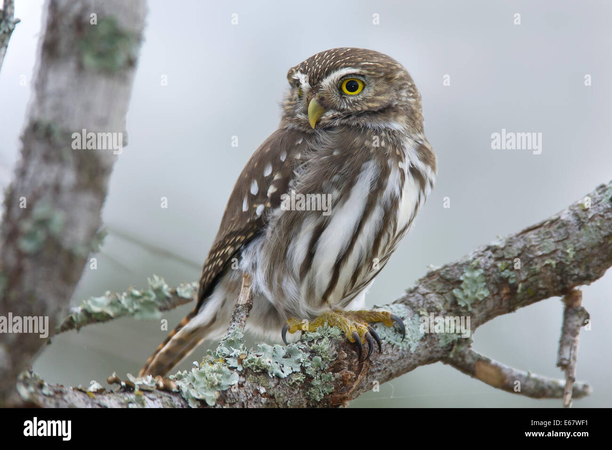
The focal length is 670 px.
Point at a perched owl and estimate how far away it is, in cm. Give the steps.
Position in the image: (316, 207)
Edge pixels: (165, 373), (399, 65)
Size in the image = sqrt((399 - 165)^2 + (373 - 65)^2) = 387 px
True size ≈ 15.8 cm
Depth = focal length * true size / size in the image = 670 * 15.8 / 387 = 27.4 cm
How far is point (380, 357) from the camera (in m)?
0.251
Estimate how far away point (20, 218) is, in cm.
14.2
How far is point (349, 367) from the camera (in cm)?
24.0
